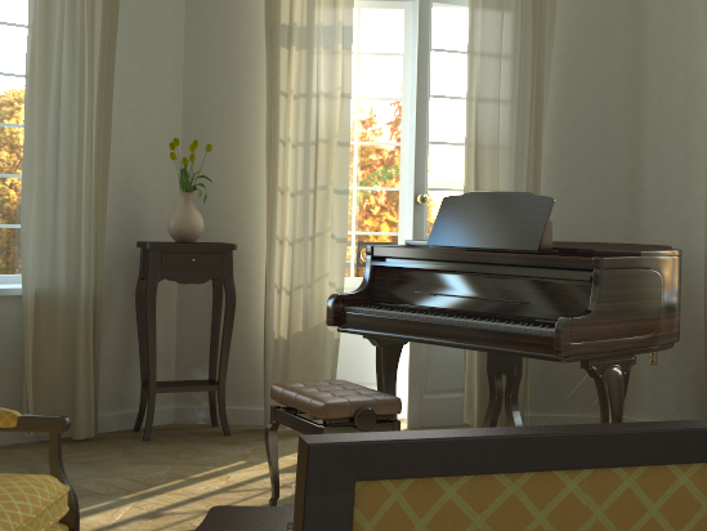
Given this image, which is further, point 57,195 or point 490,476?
point 57,195

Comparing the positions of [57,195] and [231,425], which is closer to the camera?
[57,195]

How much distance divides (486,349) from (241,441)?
7.06 feet

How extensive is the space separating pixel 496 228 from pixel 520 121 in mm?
1650

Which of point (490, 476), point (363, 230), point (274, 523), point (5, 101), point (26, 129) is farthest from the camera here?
point (363, 230)

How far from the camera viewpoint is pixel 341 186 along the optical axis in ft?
22.6

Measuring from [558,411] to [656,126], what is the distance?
1855mm

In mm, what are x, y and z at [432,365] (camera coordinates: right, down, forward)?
(492, 621, 7140)

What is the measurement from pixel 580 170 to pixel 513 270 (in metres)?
1.98

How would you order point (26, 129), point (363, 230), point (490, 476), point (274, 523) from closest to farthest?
point (490, 476) → point (274, 523) → point (26, 129) → point (363, 230)

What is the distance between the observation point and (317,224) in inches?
274

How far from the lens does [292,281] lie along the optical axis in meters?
6.90

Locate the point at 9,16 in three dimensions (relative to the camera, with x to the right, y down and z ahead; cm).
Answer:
(-197, -144, 671)

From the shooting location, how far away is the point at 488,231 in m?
5.37

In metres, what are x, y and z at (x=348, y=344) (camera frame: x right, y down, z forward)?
(-0.03, 0.51, 7.42)

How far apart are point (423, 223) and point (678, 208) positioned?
5.10 ft

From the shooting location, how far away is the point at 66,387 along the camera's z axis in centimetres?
657

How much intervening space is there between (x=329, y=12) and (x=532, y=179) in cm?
159

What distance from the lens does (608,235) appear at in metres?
6.97

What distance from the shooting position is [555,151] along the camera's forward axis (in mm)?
6971

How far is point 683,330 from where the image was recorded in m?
6.70

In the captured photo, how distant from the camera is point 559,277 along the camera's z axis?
4923mm

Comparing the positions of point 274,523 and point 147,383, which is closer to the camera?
point 274,523
